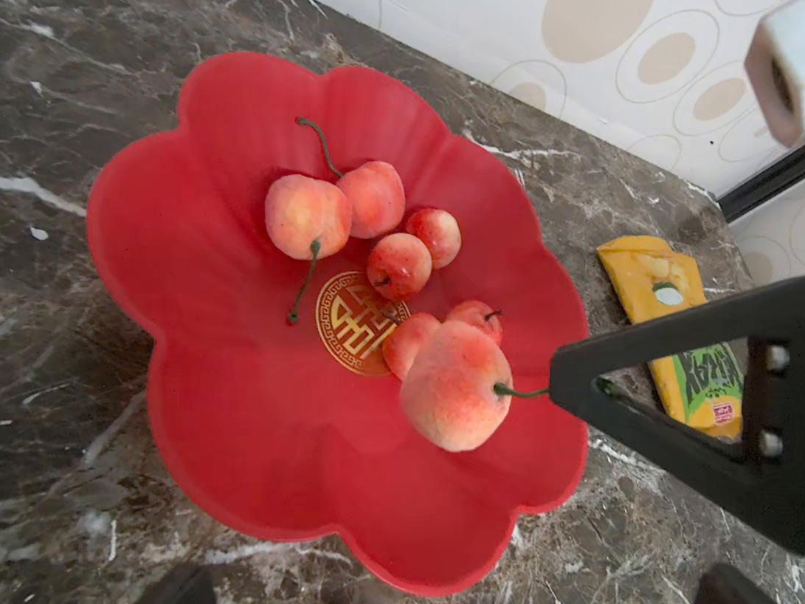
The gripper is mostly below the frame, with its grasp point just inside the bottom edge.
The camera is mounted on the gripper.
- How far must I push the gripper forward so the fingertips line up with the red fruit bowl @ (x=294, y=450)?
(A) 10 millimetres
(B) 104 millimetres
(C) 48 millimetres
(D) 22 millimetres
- B
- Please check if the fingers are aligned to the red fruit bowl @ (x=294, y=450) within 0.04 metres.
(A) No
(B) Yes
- A
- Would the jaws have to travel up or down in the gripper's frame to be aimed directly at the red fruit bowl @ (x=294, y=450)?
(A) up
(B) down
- B
